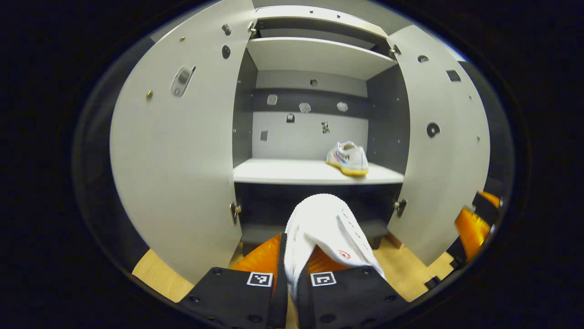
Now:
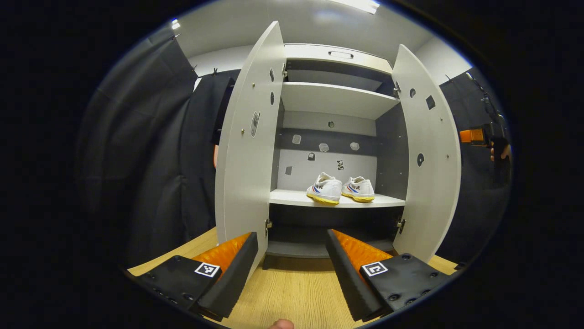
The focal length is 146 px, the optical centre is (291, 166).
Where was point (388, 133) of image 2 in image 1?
[383, 95]
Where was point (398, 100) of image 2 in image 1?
[395, 62]
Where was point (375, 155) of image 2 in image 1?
[366, 117]
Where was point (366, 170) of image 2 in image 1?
[355, 133]
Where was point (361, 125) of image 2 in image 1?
[350, 85]
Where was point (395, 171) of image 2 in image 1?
[391, 139]
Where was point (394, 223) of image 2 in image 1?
[390, 202]
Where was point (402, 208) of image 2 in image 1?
[400, 185]
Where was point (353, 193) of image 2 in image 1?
[341, 163]
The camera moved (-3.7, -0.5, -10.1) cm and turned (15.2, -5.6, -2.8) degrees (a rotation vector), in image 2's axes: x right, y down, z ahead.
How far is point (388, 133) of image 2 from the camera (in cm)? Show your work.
In image 1: (383, 95)
Lens distortion: too large to triangulate
Depth by eye: about 53.0 cm
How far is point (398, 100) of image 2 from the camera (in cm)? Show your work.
In image 1: (395, 62)
Lens distortion: too large to triangulate
Depth by eye: about 41.2 cm
